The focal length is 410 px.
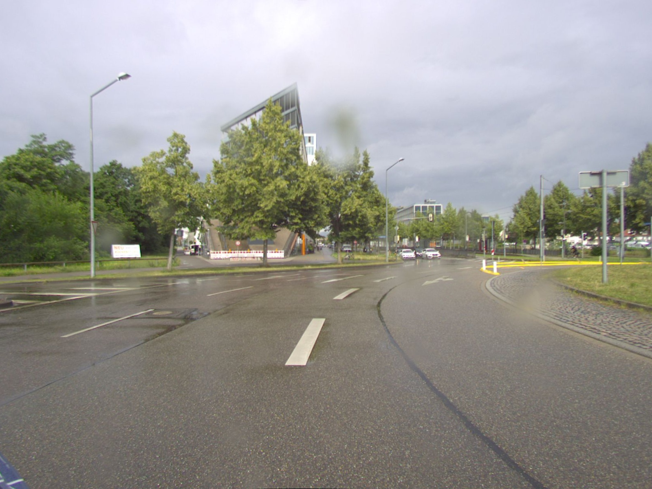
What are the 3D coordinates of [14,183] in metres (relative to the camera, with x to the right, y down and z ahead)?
(-33.31, -6.35, 41.72)

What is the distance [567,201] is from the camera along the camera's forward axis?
7487 cm

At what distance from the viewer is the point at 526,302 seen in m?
9.36

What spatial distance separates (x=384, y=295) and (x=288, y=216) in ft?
76.9

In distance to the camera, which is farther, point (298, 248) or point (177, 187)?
point (298, 248)

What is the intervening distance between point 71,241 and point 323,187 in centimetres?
2428

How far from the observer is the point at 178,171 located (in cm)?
2491

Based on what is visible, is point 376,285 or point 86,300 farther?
point 376,285

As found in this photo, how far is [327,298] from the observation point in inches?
445

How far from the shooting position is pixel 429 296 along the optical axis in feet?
36.6

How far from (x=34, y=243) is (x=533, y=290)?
1414 inches

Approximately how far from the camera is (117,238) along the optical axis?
57211 millimetres

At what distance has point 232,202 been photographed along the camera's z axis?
1197 inches

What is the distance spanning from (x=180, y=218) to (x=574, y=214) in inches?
2649

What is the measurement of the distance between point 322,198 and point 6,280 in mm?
20503

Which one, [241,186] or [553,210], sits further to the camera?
[553,210]

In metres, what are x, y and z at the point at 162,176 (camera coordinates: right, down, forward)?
(-10.53, -4.24, 25.64)

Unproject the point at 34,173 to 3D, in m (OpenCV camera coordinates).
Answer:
(-31.58, -7.48, 42.37)

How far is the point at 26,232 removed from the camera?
3359cm

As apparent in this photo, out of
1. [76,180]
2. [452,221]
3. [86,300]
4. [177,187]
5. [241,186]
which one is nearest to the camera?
[86,300]

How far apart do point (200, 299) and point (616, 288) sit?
10.8 m

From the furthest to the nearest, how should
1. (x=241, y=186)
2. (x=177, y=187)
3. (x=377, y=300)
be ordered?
(x=241, y=186) → (x=177, y=187) → (x=377, y=300)

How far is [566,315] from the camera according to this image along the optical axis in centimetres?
768
